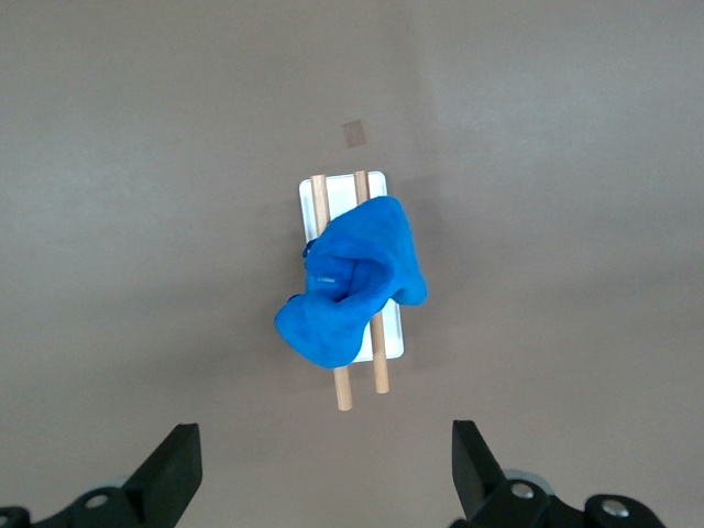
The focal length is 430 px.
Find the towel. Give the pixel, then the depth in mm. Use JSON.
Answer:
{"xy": [352, 282], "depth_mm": 386}

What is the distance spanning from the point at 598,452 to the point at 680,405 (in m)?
0.126

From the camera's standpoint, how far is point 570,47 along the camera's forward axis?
1.647ft

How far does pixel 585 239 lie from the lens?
21.27 inches

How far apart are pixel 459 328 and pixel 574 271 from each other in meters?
0.165

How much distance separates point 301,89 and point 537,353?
454 millimetres

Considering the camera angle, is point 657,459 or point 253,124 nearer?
point 253,124

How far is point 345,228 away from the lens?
376mm

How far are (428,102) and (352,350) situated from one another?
31.5cm

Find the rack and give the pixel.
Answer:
[376, 186]

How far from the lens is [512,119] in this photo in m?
0.516

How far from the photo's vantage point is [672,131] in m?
0.517

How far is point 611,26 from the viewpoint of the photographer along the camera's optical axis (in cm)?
49.8

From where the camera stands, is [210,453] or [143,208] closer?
[143,208]

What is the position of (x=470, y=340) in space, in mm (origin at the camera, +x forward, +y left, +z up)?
(565, -152, -95)

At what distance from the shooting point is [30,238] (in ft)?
1.781

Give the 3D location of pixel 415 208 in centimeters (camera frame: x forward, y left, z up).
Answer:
(53.5, -7.5, 7.6)

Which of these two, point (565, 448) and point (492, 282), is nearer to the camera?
point (492, 282)

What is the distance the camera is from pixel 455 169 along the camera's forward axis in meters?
0.527
